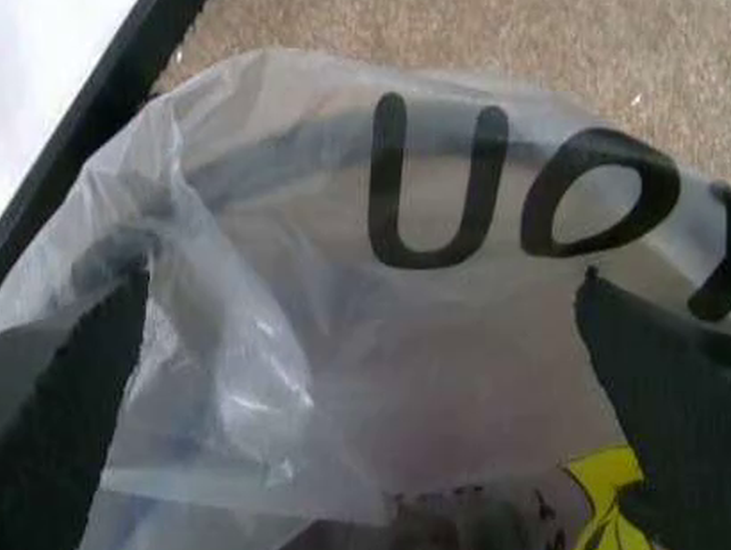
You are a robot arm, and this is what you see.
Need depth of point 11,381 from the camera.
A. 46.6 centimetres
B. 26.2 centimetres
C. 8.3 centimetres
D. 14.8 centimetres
C
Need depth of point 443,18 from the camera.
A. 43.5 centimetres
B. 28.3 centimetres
A
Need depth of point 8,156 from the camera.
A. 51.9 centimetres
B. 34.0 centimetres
B
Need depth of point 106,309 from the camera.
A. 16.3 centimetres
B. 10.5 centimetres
B
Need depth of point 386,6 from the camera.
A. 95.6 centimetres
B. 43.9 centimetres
B
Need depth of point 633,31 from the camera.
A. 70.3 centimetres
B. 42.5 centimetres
B
